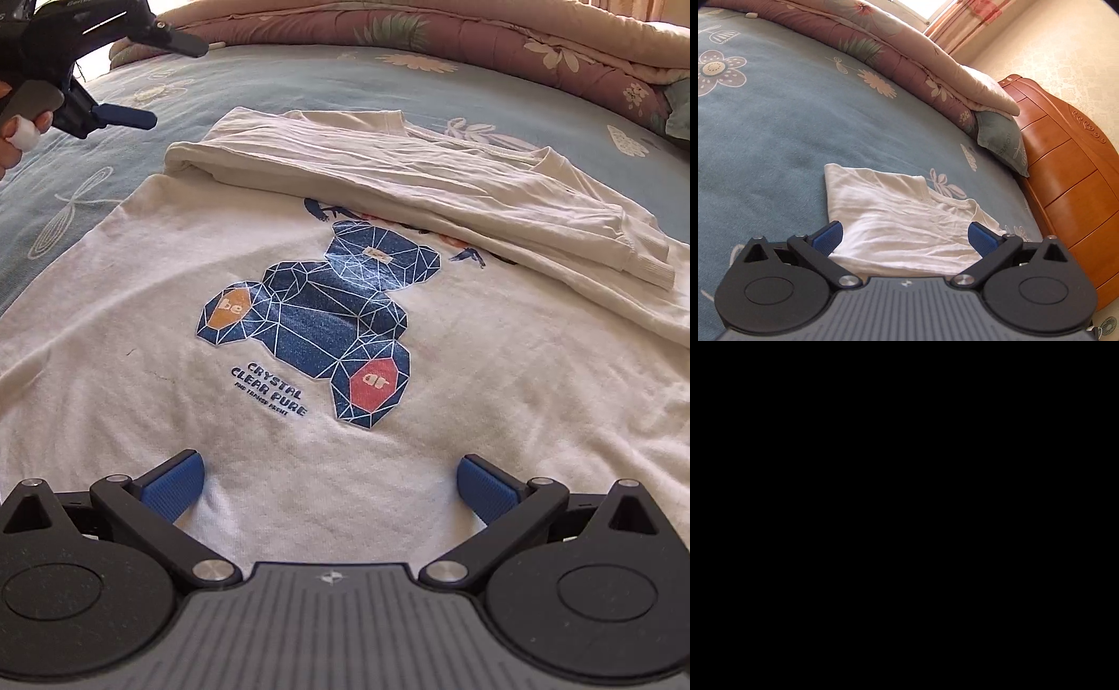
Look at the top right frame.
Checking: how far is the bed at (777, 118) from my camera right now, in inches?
I'd say 9.1 inches.
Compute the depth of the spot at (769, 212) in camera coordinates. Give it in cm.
I'd say 15.9 centimetres.
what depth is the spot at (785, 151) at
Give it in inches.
The camera is 8.4 inches from the spot at (785, 151).
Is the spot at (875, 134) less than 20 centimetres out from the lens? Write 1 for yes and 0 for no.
0
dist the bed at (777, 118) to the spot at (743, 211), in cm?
I get 15.4 centimetres.
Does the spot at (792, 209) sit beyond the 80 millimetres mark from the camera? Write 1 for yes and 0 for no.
1
